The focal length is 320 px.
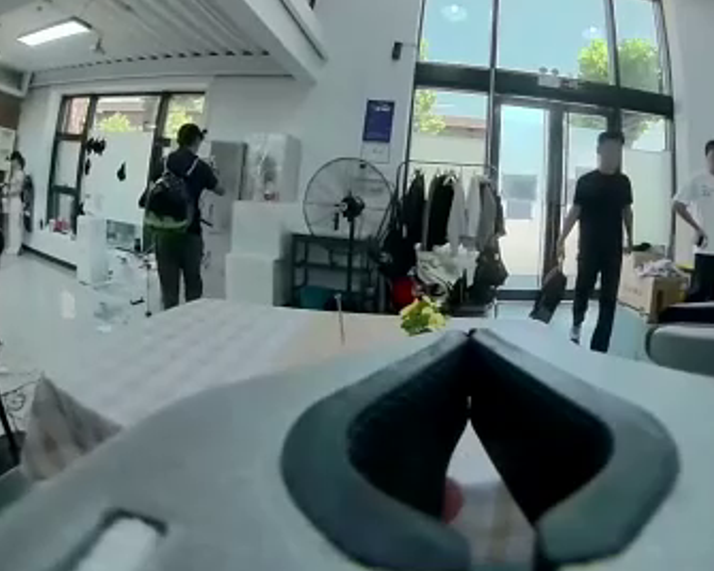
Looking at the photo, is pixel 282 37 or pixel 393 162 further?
pixel 393 162

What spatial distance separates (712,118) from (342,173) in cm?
466.8

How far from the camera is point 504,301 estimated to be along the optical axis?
339.7 centimetres

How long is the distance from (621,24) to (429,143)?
10.364 ft

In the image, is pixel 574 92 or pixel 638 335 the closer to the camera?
pixel 638 335

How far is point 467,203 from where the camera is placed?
2825mm

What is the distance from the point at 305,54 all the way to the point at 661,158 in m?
4.362

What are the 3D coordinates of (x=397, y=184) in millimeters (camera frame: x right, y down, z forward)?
(374, -996, 3109)

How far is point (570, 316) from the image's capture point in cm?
283.9

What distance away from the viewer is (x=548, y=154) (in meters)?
2.911

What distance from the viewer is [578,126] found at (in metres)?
2.730

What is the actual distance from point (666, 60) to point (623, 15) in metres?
0.881

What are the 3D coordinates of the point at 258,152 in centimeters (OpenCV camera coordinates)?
(-99.6, -120.6, 300.5)

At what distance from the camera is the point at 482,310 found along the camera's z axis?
122.10 inches

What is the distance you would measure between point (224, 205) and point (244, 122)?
0.981 meters

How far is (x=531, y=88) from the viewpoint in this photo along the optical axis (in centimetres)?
270.3

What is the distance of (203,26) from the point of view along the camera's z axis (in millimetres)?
2458

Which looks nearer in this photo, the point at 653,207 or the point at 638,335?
the point at 638,335

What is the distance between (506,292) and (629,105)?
9.172 ft

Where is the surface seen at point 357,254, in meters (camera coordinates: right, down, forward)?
(-0.005, -0.290, 3.173)

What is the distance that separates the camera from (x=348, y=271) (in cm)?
277.4
